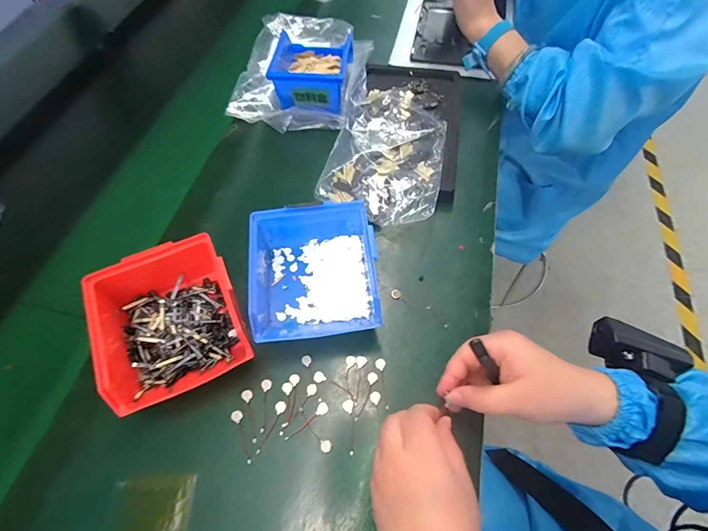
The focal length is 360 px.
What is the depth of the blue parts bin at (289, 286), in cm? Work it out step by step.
Edge pixels: (315, 205), (315, 338)
Real size ≈ 13.9 cm
Size in pixels = 338 - 205 = 133 px
Depth = focal length · real size / size in pixels = 360 · 13.9 / 133 = 37.6 cm
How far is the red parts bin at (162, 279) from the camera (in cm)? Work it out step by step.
Edge pixels: (90, 352), (236, 299)
Real size ≈ 15.2 cm
Size in pixels = √((236 - 90)² + (352 - 299)²) = 155 px
Depth = focal length · real size / size in pixels = 360 · 15.2 / 155 = 35.3 cm
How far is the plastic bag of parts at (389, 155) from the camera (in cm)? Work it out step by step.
Edge pixels: (380, 91), (380, 227)
Real size ≈ 18.3 cm
Size in pixels = 227 - 91 = 136 px
Depth = focal length · real size / size in pixels = 360 · 18.3 / 136 = 48.4 cm
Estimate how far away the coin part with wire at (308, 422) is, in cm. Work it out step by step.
Edge pixels: (286, 440), (325, 402)
Real size ≈ 5.1 cm
Size in pixels = √((325 - 286)² + (440 - 402)²) = 54 px
Depth = focal length · real size / size in pixels = 360 · 5.1 / 54 = 34.0 cm
